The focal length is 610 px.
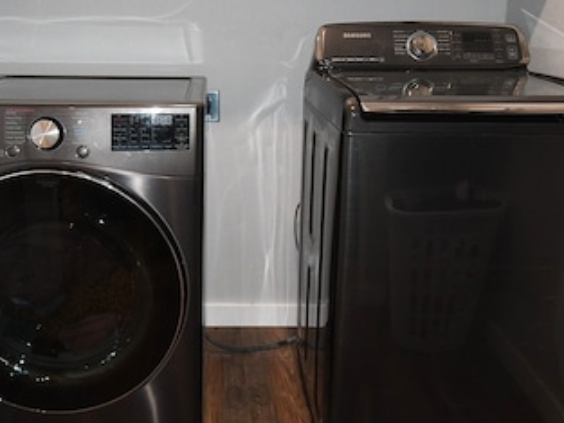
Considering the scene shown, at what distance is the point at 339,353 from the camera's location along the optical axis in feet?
4.78

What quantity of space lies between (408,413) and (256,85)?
1150 mm

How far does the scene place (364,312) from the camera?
4.66 feet

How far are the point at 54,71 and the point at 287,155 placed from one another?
0.87 meters

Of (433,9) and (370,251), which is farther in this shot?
(433,9)

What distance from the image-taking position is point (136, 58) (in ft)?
6.67

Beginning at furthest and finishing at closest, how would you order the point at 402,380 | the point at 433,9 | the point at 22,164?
the point at 433,9 → the point at 402,380 → the point at 22,164

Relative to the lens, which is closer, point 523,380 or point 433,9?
point 523,380

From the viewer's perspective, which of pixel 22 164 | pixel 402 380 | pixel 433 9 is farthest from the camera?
pixel 433 9

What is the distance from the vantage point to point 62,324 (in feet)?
4.59

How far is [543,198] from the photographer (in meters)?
1.38

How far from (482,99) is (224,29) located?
1039 millimetres

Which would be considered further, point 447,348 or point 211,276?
point 211,276

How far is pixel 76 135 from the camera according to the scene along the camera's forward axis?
1257 millimetres

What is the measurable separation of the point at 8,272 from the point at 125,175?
36 cm

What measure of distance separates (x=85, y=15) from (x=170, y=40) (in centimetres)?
30

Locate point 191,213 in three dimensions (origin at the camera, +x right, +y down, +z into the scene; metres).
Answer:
(-0.20, 0.00, 1.34)

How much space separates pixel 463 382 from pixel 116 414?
2.71 feet

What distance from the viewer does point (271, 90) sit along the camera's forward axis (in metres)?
2.12

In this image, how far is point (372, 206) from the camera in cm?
133

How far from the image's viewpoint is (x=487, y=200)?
4.47 feet

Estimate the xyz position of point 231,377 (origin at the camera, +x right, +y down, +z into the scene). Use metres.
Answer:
(-0.17, 0.55, 2.09)

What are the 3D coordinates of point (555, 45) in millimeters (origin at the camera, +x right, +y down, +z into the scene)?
(791, -487, 1828)
